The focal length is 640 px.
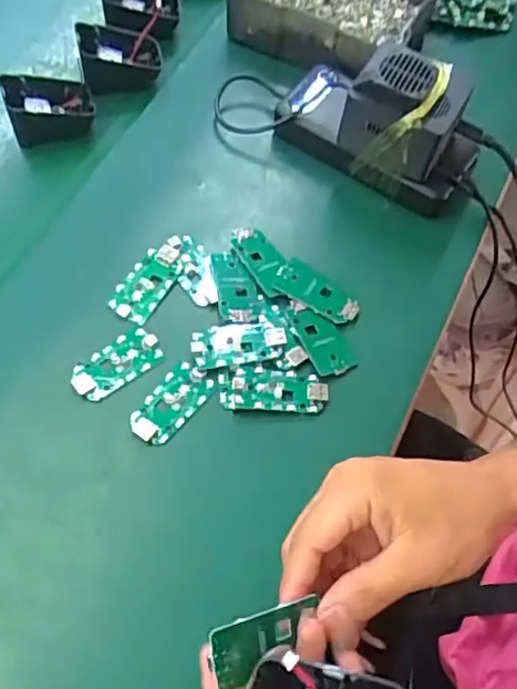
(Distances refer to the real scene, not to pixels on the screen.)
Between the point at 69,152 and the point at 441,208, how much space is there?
305 mm

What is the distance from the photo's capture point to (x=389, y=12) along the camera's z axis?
60.8cm

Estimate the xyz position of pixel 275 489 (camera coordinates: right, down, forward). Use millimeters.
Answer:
(11, 96, 408)

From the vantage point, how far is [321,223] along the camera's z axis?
520mm

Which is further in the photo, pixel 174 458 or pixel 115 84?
pixel 115 84

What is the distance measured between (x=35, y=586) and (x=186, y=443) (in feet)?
0.415

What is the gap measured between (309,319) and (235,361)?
0.211 feet

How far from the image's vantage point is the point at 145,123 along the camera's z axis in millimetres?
556

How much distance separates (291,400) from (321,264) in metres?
0.117

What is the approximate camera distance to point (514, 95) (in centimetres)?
67.7

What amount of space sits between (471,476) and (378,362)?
0.502 ft

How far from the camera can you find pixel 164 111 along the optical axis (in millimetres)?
566

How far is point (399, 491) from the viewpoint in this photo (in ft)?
0.951

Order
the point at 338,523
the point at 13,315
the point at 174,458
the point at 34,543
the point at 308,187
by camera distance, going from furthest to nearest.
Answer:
the point at 308,187, the point at 13,315, the point at 174,458, the point at 34,543, the point at 338,523

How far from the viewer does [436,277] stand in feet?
1.636

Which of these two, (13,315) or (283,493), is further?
(13,315)

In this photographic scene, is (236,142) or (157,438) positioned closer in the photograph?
(157,438)

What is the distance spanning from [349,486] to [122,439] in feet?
0.579

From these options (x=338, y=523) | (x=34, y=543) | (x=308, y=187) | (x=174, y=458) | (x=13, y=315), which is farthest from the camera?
(x=308, y=187)

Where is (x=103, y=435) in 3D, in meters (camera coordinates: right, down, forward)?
(-0.101, 0.061, 0.410)

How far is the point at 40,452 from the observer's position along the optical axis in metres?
0.400

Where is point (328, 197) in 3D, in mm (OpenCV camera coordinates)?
(56, -114, 541)

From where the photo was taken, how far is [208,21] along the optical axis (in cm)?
64.5
